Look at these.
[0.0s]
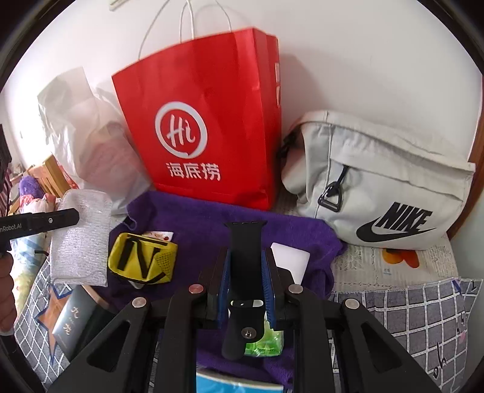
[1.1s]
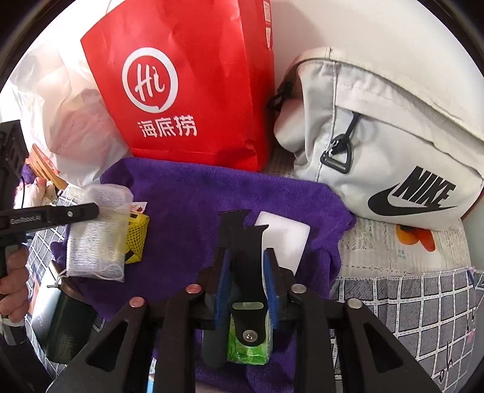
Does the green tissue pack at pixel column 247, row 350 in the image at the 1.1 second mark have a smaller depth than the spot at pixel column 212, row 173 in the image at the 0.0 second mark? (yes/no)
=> yes
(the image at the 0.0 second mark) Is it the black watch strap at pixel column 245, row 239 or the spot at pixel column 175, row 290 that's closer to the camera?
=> the black watch strap at pixel column 245, row 239
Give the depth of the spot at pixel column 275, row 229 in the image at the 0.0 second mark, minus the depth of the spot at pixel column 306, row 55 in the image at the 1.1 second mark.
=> 13.0 centimetres
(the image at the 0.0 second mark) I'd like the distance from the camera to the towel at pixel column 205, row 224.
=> about 29.8 centimetres
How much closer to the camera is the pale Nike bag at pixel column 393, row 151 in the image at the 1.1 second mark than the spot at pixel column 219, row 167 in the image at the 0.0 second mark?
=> 12.0 centimetres
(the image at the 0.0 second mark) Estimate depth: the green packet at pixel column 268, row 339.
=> about 14.4 centimetres
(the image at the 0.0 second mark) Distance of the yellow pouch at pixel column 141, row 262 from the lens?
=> about 22.9 centimetres
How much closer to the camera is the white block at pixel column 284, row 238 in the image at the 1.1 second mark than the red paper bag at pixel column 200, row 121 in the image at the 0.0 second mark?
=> 5.1 centimetres
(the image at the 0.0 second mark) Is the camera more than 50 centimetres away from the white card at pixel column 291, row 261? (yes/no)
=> no
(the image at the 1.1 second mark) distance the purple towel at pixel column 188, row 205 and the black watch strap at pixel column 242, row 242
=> about 13.0 centimetres
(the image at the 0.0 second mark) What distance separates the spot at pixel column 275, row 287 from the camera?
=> about 7.6 centimetres
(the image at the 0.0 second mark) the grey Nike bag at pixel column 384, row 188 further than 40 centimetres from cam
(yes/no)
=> no
